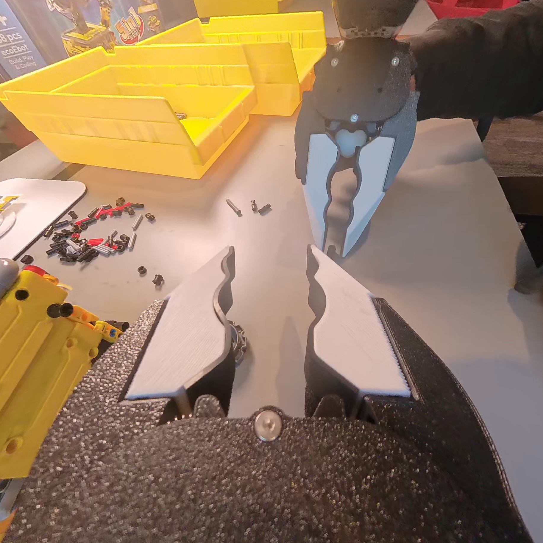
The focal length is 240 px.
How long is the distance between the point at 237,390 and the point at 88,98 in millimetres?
352

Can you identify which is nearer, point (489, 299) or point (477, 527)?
point (477, 527)

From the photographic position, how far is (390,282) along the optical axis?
0.21 m

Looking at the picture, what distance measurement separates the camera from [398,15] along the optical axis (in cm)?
13.0

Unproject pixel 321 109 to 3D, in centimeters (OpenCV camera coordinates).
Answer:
(4.0, -13.0, 19.3)

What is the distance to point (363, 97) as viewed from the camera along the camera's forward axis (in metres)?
0.18

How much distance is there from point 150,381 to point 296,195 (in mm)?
273

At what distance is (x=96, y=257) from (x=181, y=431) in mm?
281

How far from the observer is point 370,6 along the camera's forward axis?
120mm

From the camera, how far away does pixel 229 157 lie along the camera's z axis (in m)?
0.37

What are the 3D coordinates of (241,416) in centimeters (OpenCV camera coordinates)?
(-2.0, 9.8, 16.2)

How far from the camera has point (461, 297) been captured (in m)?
0.20

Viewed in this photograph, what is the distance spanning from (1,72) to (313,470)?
676 millimetres

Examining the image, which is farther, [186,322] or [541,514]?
[541,514]

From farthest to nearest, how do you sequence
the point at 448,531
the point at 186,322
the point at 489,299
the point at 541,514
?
the point at 489,299 > the point at 541,514 > the point at 186,322 > the point at 448,531

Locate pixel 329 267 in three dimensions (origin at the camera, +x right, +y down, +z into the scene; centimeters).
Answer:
(2.8, -0.2, 11.3)

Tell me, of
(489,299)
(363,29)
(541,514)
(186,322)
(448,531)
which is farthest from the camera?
(489,299)

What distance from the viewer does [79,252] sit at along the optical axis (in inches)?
10.52

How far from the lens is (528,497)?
4.94 inches

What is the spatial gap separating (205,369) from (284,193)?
0.27 meters

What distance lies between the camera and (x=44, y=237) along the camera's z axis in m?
0.29

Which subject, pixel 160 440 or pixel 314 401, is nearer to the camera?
pixel 160 440

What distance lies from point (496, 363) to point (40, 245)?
1.491 ft
